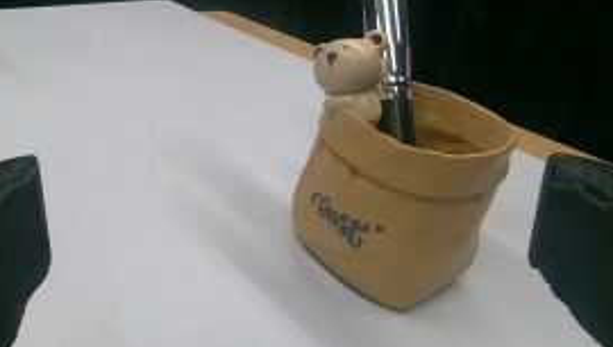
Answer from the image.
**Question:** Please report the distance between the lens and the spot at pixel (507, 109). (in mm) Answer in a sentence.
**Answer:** The camera depth at the spot at pixel (507, 109) is 1957 millimetres.

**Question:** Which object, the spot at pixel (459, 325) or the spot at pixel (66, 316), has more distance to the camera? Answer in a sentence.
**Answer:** Of the pair the spot at pixel (459, 325) and the spot at pixel (66, 316), the one farther out is the spot at pixel (459, 325).

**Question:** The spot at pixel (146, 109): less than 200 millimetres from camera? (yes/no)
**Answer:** no

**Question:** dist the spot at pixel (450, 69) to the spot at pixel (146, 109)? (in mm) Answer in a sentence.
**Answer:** Going straight from the spot at pixel (450, 69) to the spot at pixel (146, 109) covers 1402 millimetres.

